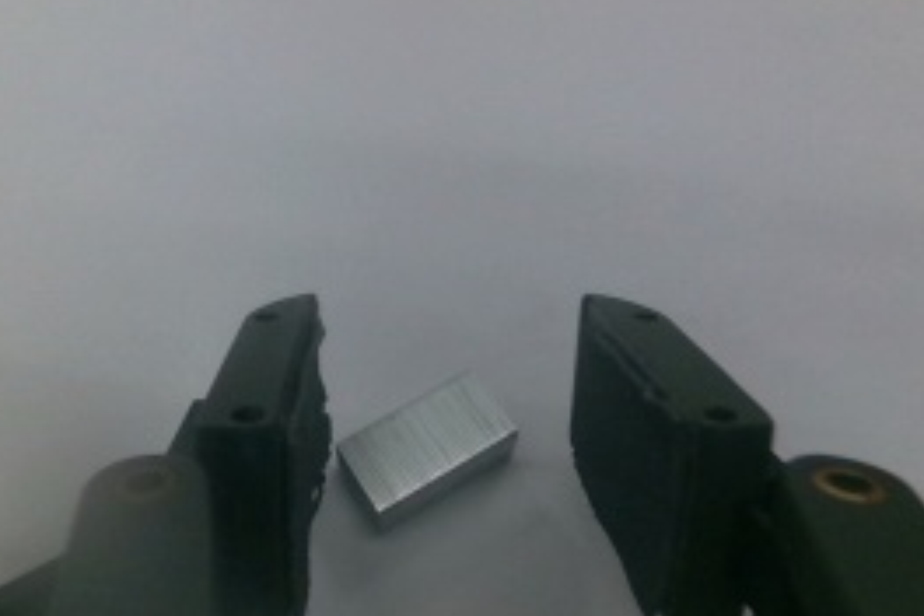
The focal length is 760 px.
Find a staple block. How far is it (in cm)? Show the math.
Location: (428, 446)
Edges: (355, 489), (500, 403)
Apparent size = √((500 - 355)² + (489 - 403)²) = 169 px
Real size ≈ 2.5 cm
Distance = focal length · real size / apparent size = 760 · 2.5 / 169 = 11.2 cm
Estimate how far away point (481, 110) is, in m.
0.159
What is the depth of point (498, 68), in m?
0.167
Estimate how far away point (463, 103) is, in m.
0.161
